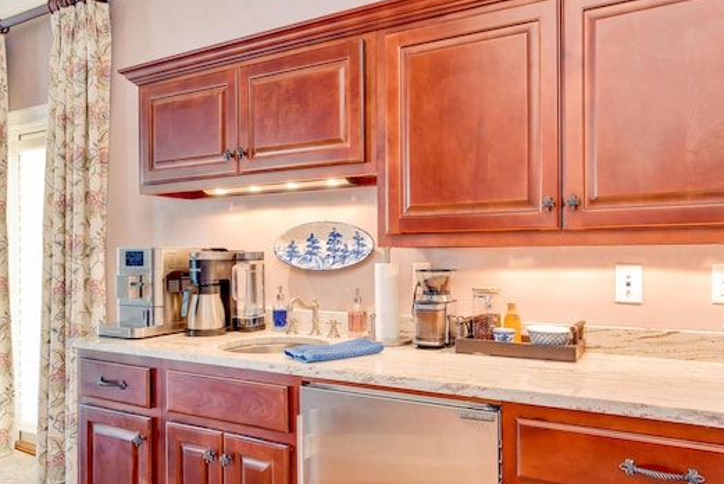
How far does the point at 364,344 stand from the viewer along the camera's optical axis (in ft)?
6.25

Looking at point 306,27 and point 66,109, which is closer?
point 306,27

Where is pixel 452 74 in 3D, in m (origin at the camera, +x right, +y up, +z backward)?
(0.29, 0.54, -1.78)

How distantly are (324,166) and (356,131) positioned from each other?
0.18 metres

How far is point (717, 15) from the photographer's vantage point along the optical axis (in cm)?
142

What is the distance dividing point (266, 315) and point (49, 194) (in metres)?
1.48

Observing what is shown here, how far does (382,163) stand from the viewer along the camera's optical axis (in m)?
1.90

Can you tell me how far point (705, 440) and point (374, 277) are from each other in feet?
4.46

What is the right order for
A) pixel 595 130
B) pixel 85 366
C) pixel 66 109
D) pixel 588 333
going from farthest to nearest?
pixel 66 109, pixel 85 366, pixel 588 333, pixel 595 130

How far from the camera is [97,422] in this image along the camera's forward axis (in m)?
2.18

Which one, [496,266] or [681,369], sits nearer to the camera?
[681,369]

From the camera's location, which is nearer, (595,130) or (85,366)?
(595,130)

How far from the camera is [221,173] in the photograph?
2.29 meters

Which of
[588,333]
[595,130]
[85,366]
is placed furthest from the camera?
[85,366]

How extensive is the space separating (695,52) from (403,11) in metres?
0.89

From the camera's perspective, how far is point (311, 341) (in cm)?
231

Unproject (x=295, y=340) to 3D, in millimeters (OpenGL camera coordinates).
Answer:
(-284, -420, -2337)

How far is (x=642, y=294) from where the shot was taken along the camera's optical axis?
70.5 inches

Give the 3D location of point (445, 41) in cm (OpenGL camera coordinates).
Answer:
(27, 65, -179)

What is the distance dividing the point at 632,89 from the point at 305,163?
1.12 m

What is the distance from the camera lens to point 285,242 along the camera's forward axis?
2.54 metres

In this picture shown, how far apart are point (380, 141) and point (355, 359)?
75 cm

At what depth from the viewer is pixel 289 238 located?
2533 mm
